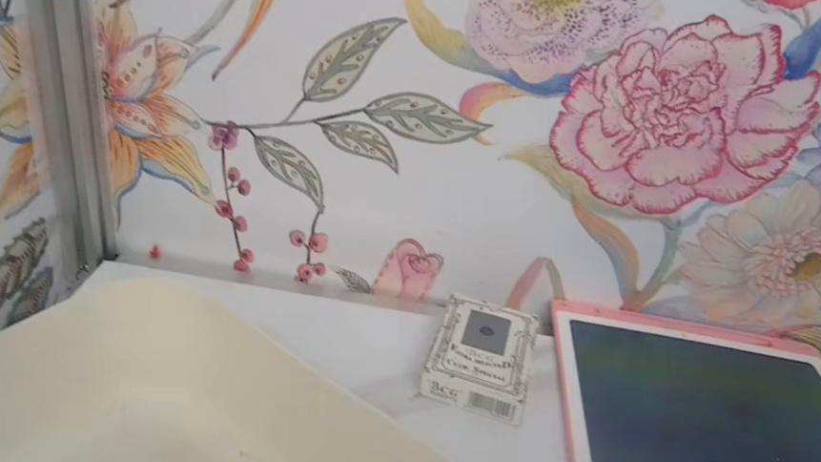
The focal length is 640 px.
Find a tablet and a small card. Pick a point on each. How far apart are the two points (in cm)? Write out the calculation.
Tablet: pixel (720, 434), depth ≈ 39.2 cm
Small card: pixel (479, 358), depth ≈ 42.0 cm
Offset in the image plane ≈ 14.6 cm
Depth offset = 42.0 - 39.2 = 2.8 cm
Total distance = √(offset in the image plane² + depth offset²) = √(14.6² + 2.8²) = 14.9 cm
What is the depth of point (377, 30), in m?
0.45
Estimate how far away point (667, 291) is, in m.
0.48
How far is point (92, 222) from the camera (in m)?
0.55
